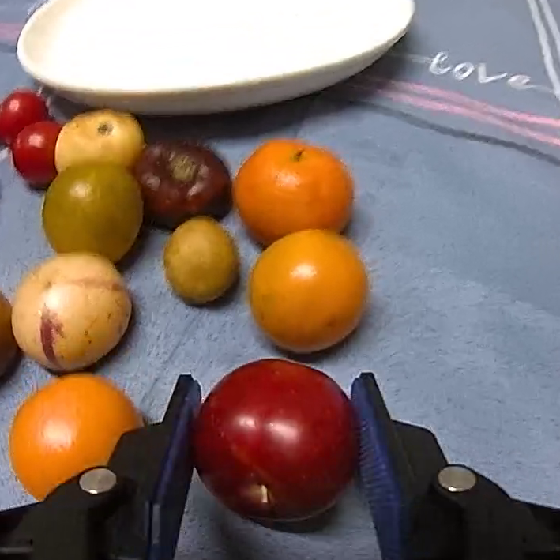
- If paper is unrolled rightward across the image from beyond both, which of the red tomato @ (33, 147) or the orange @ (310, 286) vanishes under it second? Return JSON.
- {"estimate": "the orange"}
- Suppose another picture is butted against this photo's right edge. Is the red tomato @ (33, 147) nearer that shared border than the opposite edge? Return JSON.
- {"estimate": "no"}
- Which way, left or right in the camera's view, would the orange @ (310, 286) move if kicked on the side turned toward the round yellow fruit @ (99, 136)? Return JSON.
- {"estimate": "right"}
